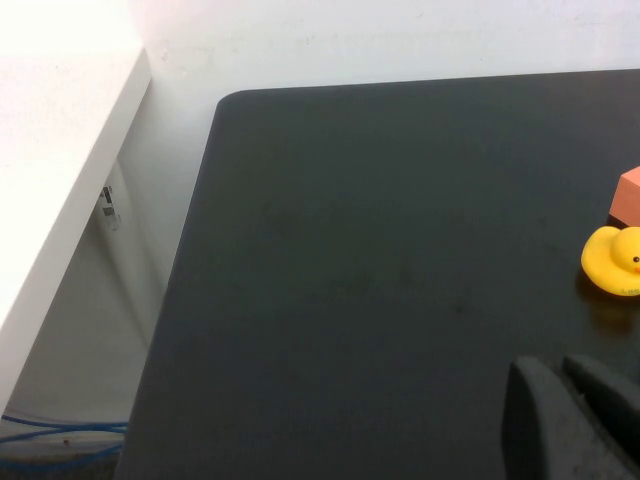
Would the yellow rubber duck at column 612, row 262 be farther from the viewpoint than the point at column 428, row 440?
yes
Quick one: depth of the point at column 284, row 117 in cm? Just the number.
67.5
Can you tell how far the point at column 473, row 416 is from the camera in cm? Just the number.
37.2
